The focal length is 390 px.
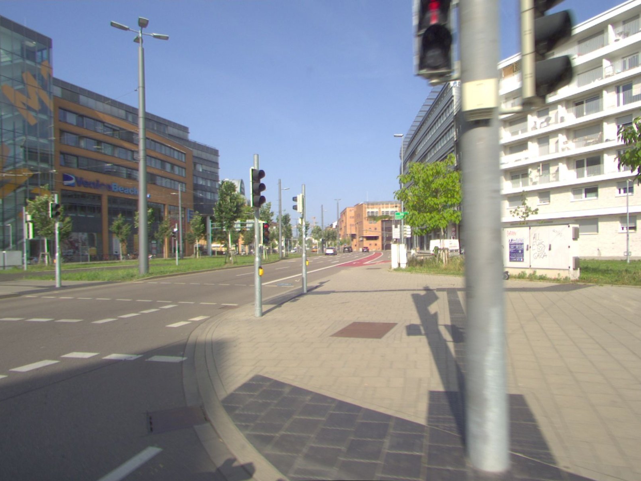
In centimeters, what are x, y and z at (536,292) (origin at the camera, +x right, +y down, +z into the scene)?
(602, 137, 1057)

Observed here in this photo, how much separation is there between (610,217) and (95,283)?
4008 centimetres

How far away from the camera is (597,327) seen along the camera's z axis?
6197mm

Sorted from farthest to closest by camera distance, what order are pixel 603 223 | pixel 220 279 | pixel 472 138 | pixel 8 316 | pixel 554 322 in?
pixel 603 223 → pixel 220 279 → pixel 8 316 → pixel 554 322 → pixel 472 138

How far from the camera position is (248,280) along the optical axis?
17996mm

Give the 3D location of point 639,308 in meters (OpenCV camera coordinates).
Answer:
(6.58, 1.34, 7.68)

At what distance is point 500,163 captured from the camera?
2533 millimetres

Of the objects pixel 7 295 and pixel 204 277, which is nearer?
pixel 7 295

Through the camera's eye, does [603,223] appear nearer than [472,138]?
No

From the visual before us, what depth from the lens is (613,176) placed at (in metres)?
33.3

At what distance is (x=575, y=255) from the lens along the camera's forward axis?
41.6 feet

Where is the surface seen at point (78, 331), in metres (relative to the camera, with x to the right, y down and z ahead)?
(-4.44, 1.61, 7.51)

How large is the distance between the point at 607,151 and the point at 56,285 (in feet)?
137

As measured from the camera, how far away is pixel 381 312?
833cm

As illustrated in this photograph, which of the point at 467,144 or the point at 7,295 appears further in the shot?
the point at 7,295

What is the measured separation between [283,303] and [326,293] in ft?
6.60

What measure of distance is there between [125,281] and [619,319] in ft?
57.2

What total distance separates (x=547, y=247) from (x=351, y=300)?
7.54 meters

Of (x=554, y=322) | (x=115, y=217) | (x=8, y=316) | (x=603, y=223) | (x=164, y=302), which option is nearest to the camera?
(x=554, y=322)

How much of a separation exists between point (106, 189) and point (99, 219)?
4.99 meters

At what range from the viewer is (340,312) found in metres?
8.66

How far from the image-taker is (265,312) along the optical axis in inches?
367

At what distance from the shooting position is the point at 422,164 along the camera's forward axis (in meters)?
21.1
